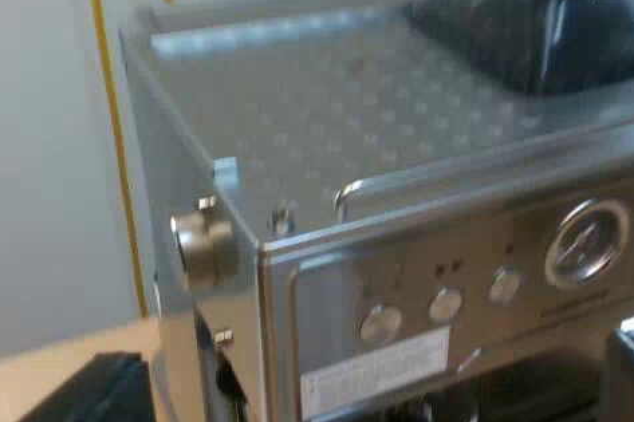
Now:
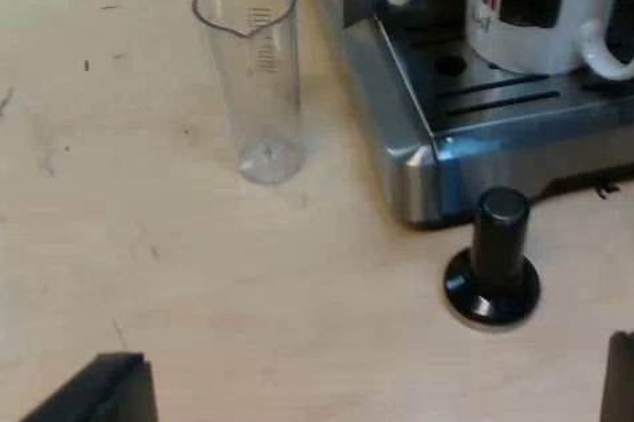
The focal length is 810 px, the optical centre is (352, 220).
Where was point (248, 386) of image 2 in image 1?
out of view
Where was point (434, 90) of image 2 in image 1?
out of view
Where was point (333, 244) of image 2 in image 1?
out of view
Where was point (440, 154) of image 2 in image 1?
out of view
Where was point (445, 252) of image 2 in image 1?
out of view
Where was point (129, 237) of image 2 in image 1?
out of view
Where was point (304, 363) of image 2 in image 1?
out of view
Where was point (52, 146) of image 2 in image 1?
out of view
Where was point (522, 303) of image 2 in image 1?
out of view
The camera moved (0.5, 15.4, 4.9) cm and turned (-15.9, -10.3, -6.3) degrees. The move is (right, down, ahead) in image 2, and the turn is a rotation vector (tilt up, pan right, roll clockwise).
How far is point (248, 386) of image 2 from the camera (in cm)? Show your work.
Same point in image 1: out of view, so can't triangulate
Depth by eye ~ 39.0 cm
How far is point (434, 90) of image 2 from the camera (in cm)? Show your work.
Same point in image 1: out of view, so can't triangulate
Depth by eye ~ 44.6 cm
